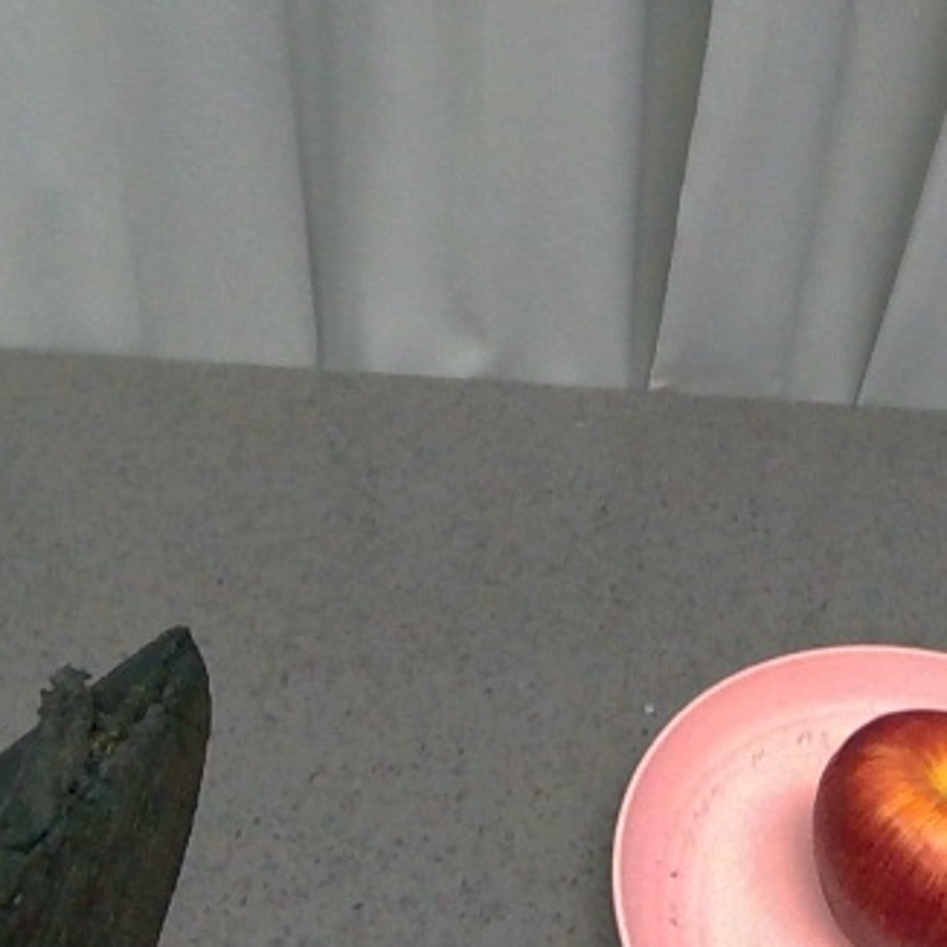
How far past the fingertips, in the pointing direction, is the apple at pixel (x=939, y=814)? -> Around 168 mm forward.
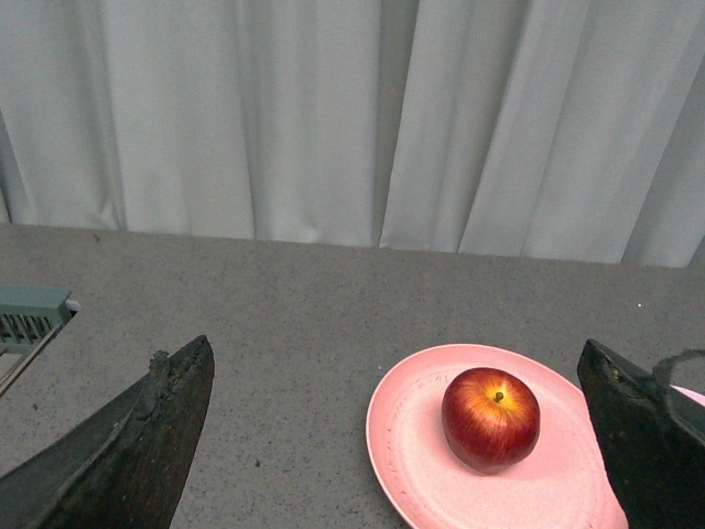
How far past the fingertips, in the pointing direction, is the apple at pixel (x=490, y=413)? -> Around 163 mm forward.
